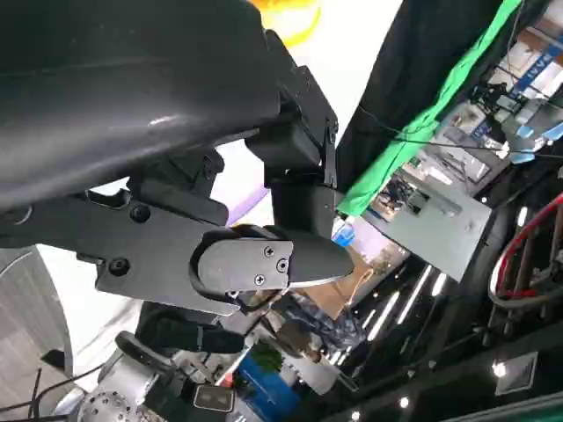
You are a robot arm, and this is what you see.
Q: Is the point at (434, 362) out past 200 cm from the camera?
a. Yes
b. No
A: a. Yes
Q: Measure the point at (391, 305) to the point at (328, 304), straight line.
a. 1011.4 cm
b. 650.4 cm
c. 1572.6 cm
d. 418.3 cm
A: d. 418.3 cm
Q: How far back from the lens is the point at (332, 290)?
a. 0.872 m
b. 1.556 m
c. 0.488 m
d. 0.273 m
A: b. 1.556 m
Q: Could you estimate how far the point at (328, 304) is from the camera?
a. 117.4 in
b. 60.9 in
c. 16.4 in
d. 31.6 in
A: b. 60.9 in
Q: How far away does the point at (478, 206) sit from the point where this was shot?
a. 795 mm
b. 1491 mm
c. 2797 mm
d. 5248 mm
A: b. 1491 mm
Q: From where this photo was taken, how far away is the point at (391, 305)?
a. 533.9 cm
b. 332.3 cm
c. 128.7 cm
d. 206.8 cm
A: a. 533.9 cm
